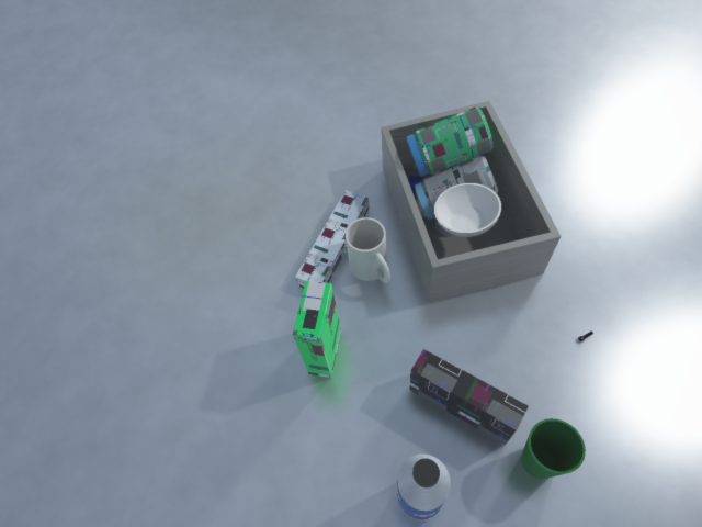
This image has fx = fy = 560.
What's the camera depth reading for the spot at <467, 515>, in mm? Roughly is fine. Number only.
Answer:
791
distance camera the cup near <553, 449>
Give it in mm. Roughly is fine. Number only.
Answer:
811
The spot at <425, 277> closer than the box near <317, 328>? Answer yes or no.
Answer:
No.
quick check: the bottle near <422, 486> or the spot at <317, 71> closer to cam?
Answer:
bottle near <422, 486>
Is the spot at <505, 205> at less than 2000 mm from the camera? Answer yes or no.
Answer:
Yes.
